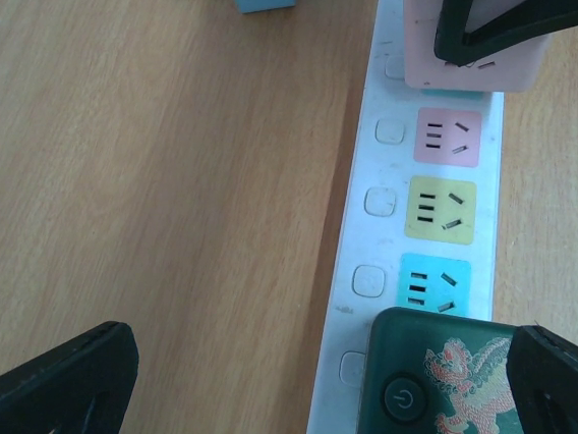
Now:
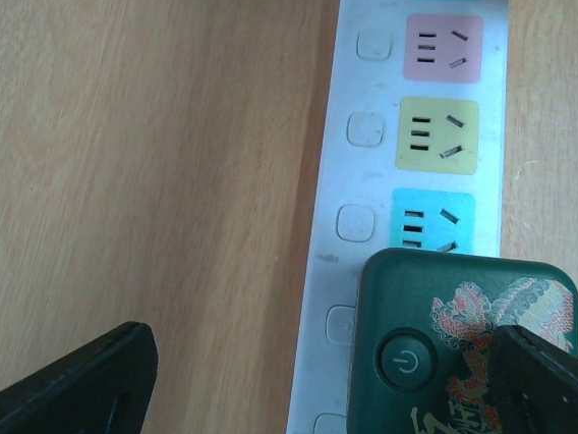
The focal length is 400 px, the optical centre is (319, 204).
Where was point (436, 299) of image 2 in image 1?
[429, 350]
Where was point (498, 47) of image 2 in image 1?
[493, 138]
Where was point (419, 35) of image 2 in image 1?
[428, 125]
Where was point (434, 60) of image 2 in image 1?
[439, 146]
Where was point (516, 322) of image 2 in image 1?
[491, 373]
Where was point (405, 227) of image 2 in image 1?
[411, 287]
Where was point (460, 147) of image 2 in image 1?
[459, 220]
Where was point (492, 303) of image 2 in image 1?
[472, 356]
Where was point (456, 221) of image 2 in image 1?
[454, 284]
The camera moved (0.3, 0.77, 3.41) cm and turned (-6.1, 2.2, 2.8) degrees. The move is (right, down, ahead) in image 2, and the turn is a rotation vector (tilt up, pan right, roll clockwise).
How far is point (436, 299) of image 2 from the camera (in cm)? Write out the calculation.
Same point in image 1: (429, 350)
Lens distortion: small
Corrected for the turn = (429, 350) rotated by (6.1, -2.2, -2.8) degrees = (415, 297)
Parallax in x = 415 - 436 = -21 px
Pixels from centre = 415 - 319 = 96 px
Depth = (focal length * move right - pixels from centre * move ahead) / parallax = (400 * 0.3 - 96 * 3.41) / (-21) = (120 - 327.36) / (-21) = -207.36 / (-21) = 9.9 cm
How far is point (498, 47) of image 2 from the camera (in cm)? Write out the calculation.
Same point in image 1: (493, 138)
Lens distortion: small
Corrected for the turn = (493, 138) rotated by (6.1, -2.2, -2.8) degrees = (475, 87)
Parallax in y = 87 - 47 = 40 px
Pixels from centre = 87 - 204 = -117 px
Depth = (focal length * move down - pixels from centre * move ahead) / parallax = (400 * 0.77 - (-117) * 3.41) / 40 = (308 - (-398.97)) / 40 = 706.97 / 40 = 17.7 cm
